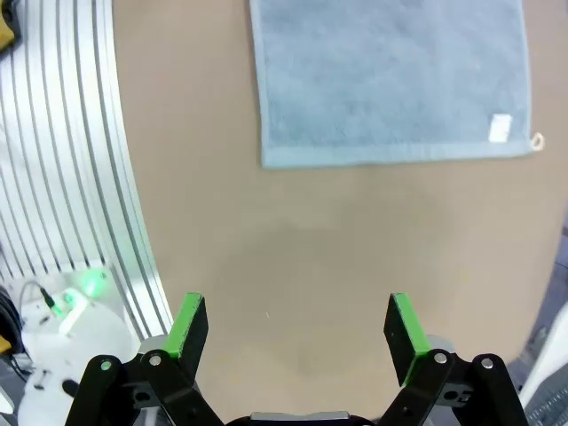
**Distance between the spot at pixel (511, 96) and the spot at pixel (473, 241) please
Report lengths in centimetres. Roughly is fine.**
19 cm

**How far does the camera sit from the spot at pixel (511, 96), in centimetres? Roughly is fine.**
30 cm

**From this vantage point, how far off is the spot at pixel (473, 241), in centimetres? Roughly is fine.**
36 cm

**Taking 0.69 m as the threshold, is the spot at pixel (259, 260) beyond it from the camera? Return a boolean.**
false

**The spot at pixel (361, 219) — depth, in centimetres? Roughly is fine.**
32 cm

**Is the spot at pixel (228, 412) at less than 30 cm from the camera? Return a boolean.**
false

